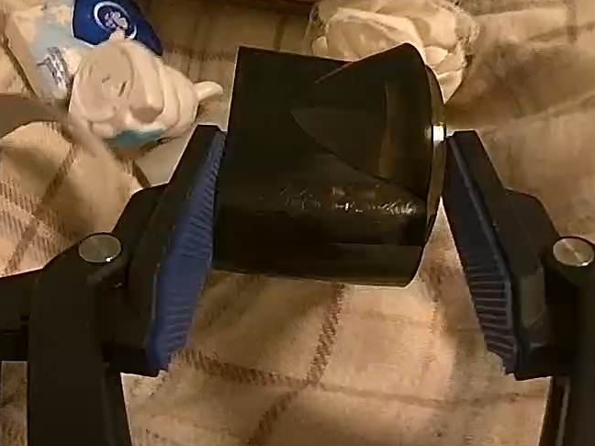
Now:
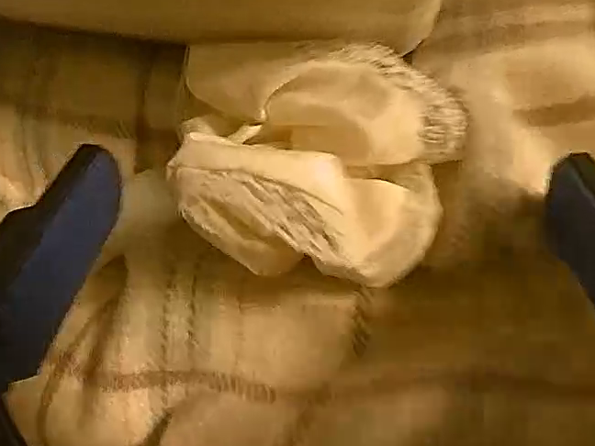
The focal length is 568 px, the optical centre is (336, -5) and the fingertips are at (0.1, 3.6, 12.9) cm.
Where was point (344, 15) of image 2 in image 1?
out of view
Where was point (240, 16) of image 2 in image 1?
out of view
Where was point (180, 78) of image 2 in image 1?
[307, 24]
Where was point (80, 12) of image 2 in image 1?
out of view
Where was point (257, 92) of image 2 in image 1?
[357, 17]
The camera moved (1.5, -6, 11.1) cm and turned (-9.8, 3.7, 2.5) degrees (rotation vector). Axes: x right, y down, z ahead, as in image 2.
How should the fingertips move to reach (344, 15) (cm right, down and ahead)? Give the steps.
In image 1: out of view, so can't triangulate
Depth: about 14.0 cm
Right of the camera = (x - centre x) * depth / focal length = (344 - 336) * 14.0 / 568 = 0.2 cm
Down from the camera = (y - centre y) * depth / focal length = (15 - (-5)) * 14.0 / 568 = 0.5 cm
From the fingertips = (right, down, depth) - fingertips = (0.2, 0.5, 14.0) - (0.1, 3.6, 12.9) = (0.1, -3.1, 1.1) cm
Between the fingers? no
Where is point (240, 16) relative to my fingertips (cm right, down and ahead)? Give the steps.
In image 1: out of view, so can't triangulate
Depth: about 14.7 cm
Right of the camera = (x - centre x) * depth / focal length = (240 - 336) * 14.7 / 568 = -2.5 cm
Down from the camera = (y - centre y) * depth / focal length = (16 - (-5)) * 14.7 / 568 = 0.5 cm
From the fingertips = (right, down, depth) - fingertips = (-2.5, 0.5, 14.7) - (0.1, 3.6, 12.9) = (-2.6, -3.1, 1.8) cm
Between the fingers? no
